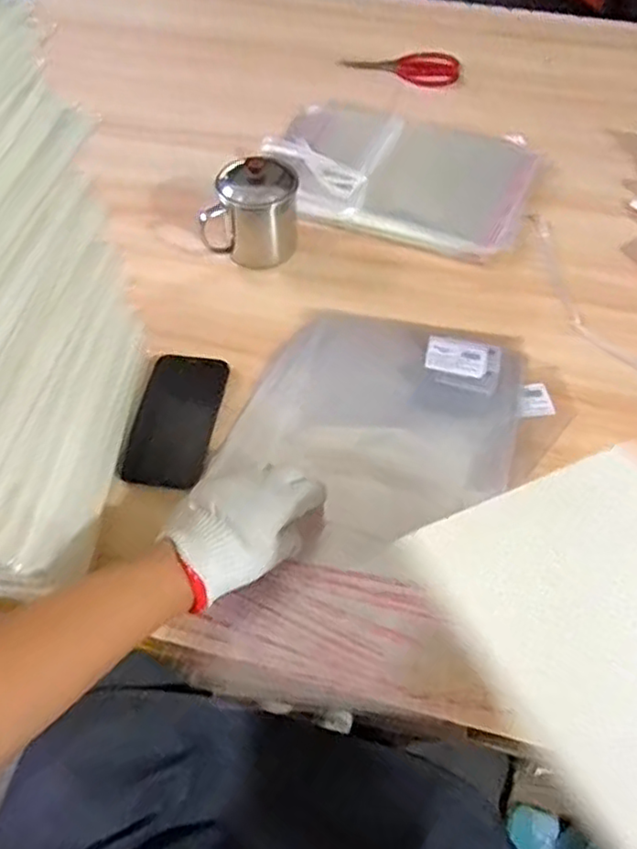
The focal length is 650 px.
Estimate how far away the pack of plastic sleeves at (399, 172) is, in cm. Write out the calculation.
Opposite edges: (261, 150), (524, 207)
Actual span across the line of sight ≈ 35.5 cm
Span in pixels = √((524 - 261)² + (207 - 150)²) = 269 px
Depth = focal length · actual span / span in pixels = 650 · 35.5 / 269 = 85.8 cm
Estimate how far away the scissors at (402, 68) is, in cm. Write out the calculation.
Opposite edges: (341, 64), (461, 64)
Actual span across the line of sight ≈ 18.6 cm
Span in pixels = 461 - 341 = 120 px
Depth = focal length · actual span / span in pixels = 650 · 18.6 / 120 = 100.8 cm
